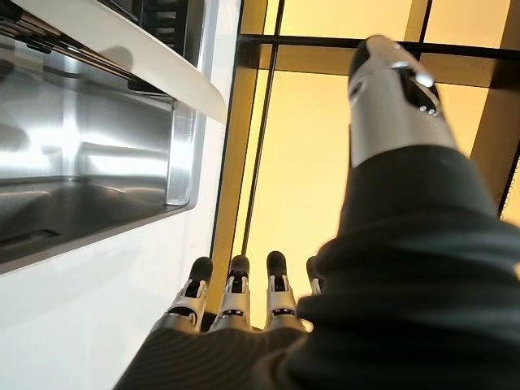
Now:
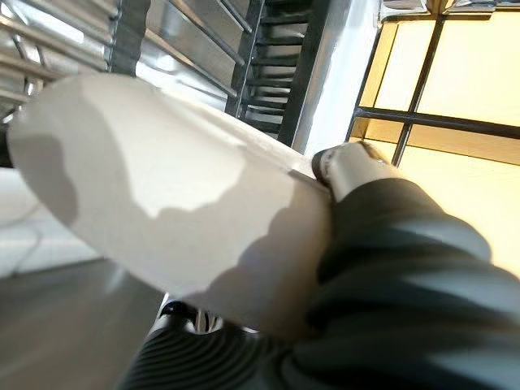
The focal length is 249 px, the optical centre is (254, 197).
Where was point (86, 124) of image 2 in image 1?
out of view
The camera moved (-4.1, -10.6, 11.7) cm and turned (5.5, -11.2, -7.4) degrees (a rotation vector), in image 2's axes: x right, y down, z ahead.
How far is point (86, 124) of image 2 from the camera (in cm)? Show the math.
Match in image 1: out of view, so can't triangulate
Depth by eye ≈ 7.5 cm
